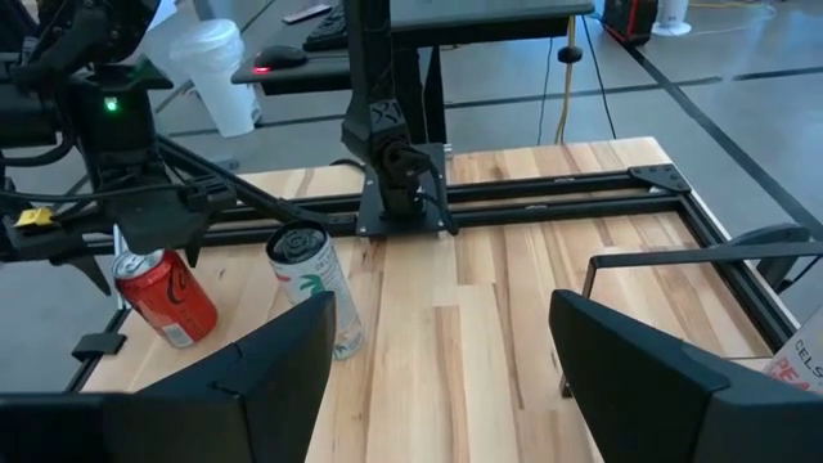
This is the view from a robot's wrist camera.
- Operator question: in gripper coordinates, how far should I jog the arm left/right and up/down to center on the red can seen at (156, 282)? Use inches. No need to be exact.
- left 11 in and down 6 in
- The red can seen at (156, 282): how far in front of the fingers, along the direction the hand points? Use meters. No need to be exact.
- about 0.28 m
